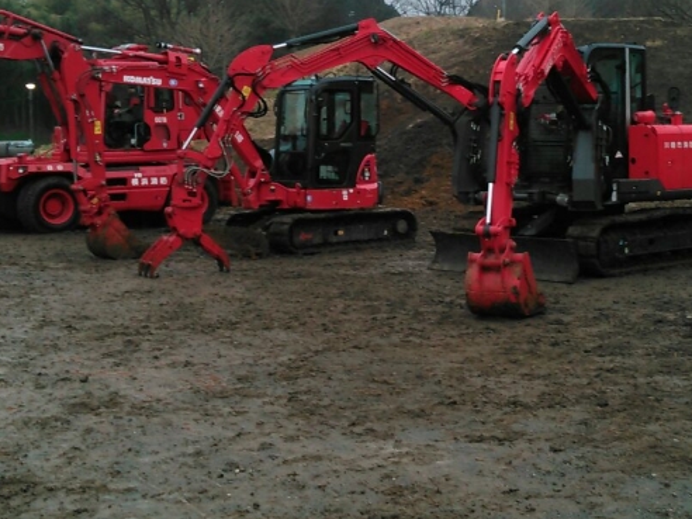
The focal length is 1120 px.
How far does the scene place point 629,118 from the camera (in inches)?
518

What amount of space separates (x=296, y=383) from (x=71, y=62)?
10.6m

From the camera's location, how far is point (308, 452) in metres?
6.54

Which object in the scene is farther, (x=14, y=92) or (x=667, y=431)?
(x=14, y=92)

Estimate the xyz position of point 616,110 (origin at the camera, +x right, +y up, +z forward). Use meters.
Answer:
(3.23, 1.78, 13.11)

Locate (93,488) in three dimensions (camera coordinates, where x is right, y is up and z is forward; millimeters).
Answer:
(-1298, -1178, 6014)

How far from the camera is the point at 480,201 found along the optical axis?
13.2m

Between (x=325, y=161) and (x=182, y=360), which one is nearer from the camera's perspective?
(x=182, y=360)

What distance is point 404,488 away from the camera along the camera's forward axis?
5851mm

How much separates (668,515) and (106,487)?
9.40 ft

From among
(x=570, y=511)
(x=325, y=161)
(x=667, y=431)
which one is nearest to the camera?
(x=570, y=511)

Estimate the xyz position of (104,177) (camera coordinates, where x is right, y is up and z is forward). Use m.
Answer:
(-3.62, 1.24, 17.15)

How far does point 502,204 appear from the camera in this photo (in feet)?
33.8

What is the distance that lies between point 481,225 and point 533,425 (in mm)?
3372

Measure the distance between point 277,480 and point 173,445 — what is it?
0.96 metres

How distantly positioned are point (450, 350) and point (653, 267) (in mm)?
5234

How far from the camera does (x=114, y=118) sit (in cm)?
1832

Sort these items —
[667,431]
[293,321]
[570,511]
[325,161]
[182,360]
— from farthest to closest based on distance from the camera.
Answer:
1. [325,161]
2. [293,321]
3. [182,360]
4. [667,431]
5. [570,511]

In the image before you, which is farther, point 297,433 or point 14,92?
point 14,92

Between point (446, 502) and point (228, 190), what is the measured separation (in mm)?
13174

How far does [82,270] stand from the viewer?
14.3 meters

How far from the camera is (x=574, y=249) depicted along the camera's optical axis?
1255 cm

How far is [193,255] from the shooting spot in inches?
615
